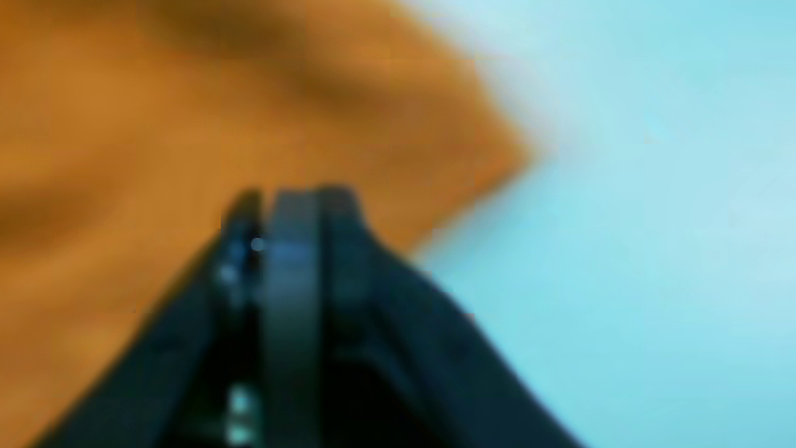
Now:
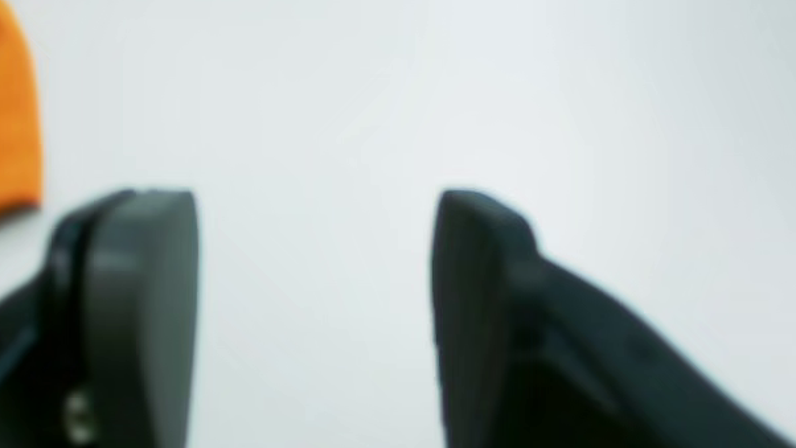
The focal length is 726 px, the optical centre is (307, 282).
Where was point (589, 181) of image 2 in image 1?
out of view
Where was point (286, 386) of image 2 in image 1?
out of view
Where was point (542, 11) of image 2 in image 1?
out of view
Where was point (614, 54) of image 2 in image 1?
out of view
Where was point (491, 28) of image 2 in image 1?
out of view
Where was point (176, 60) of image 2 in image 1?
out of view
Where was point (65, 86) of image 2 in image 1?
out of view
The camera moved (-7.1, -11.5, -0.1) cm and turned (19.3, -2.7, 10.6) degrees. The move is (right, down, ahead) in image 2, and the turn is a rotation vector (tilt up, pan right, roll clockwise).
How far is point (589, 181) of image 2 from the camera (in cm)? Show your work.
In image 1: out of view, so can't triangulate
Depth: about 21.1 cm
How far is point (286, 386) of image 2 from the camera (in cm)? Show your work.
In image 1: out of view, so can't triangulate
Depth: about 21.0 cm
